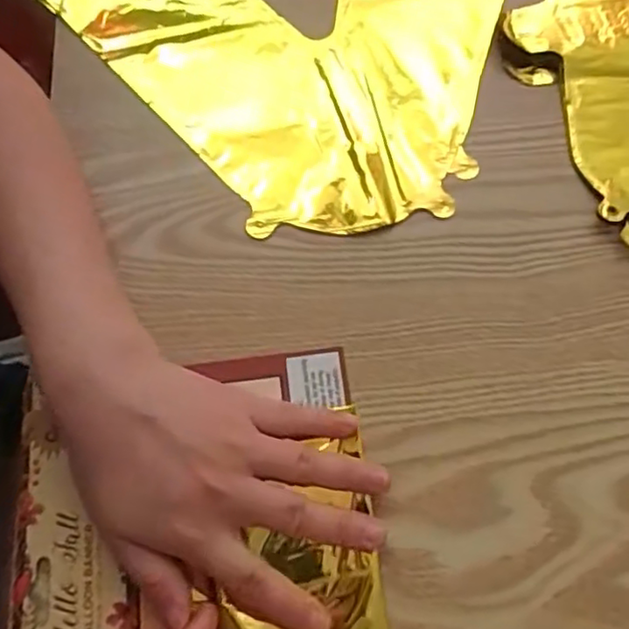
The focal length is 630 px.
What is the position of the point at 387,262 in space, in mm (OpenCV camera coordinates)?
(42, -30, 351)

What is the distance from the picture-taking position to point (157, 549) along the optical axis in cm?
28.2

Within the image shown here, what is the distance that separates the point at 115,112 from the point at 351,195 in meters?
0.158

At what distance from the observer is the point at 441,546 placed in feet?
0.995

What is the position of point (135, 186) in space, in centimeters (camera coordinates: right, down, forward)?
(-10.6, -7.6, 36.7)

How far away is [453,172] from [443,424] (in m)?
0.148

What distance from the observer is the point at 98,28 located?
1.334 ft

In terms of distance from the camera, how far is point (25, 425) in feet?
1.050

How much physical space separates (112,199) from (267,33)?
154 mm

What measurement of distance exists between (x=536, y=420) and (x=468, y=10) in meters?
0.279

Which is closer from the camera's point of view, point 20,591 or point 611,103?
point 20,591

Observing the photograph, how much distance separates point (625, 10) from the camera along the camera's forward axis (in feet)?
1.299

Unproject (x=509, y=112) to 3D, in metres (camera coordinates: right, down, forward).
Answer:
(0.122, -0.126, 0.380)

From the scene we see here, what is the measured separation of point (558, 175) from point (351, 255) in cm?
13.6

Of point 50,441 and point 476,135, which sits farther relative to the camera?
point 476,135

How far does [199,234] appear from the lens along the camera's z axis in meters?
0.358

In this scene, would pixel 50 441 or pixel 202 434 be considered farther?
pixel 50 441

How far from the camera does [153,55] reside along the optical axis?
405 mm

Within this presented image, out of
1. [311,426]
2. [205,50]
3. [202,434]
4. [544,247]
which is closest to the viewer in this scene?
[202,434]

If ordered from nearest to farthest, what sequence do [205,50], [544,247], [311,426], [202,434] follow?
[202,434], [311,426], [544,247], [205,50]

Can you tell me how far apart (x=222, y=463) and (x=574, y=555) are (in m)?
0.169

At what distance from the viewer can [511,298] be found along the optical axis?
1.127 ft

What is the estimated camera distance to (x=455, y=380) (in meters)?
0.330
